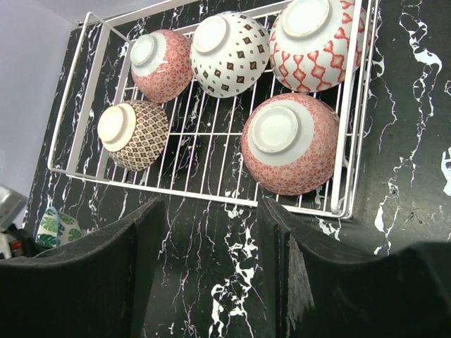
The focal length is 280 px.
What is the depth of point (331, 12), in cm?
27.0
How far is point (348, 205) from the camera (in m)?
0.311
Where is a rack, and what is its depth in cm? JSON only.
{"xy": [207, 123], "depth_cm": 44.3}
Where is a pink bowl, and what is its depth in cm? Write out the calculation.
Location: (162, 73)
Opposite edges: (159, 30), (162, 102)
Size in the image = √((162 − 159)² + (102 − 30)²) = 72 px
Physical size ≈ 10.2 cm
Distance = focal length × physical size ÷ size in the image = 280 × 10.2 ÷ 72 = 39.7 cm
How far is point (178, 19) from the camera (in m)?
0.526
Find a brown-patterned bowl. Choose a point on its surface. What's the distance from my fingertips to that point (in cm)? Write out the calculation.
Where the fingertips would meet: pixel (210, 202), depth ≈ 14.9 cm
Brown-patterned bowl: pixel (134, 127), depth ≈ 38.8 cm
Ahead = object depth − fingertip depth = 38.8 − 14.9 = 23.9 cm
Right of the fingertips ≈ -12.1 cm
Down from the fingertips ≈ -7.9 cm
Straight-line distance = √(ahead² + right² + down²) = √(23.9² + (-12.1)² + (-7.9)²) = 27.9 cm
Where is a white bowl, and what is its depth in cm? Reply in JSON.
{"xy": [311, 32], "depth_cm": 27.0}
